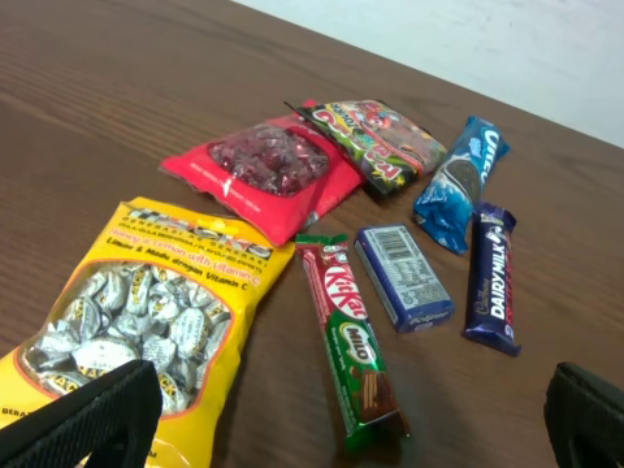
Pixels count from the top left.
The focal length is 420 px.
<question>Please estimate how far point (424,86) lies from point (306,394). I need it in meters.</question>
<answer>approximately 0.440 m</answer>
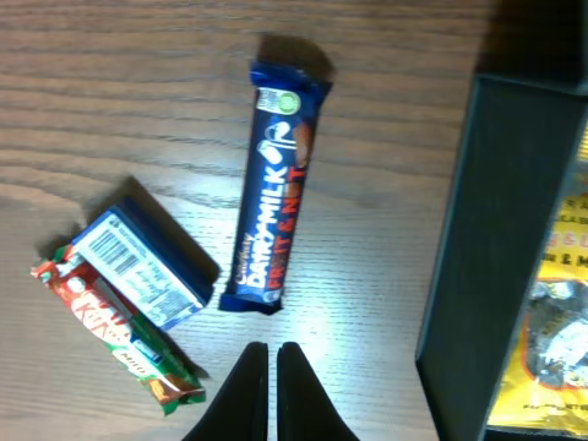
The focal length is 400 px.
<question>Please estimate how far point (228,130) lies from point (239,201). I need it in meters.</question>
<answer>approximately 0.040 m</answer>
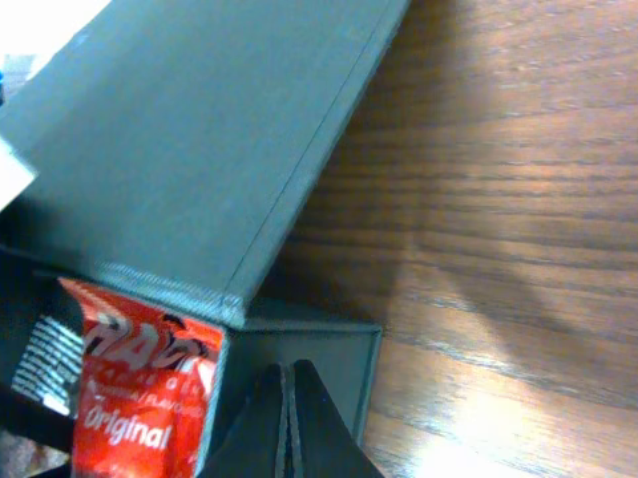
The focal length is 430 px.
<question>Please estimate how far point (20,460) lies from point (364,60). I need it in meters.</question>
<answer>approximately 0.238 m</answer>
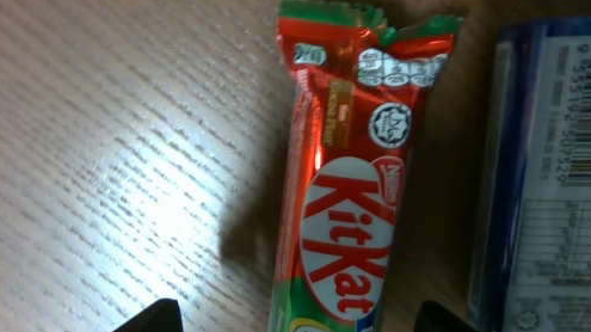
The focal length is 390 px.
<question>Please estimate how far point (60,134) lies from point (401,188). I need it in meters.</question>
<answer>approximately 0.092 m</answer>
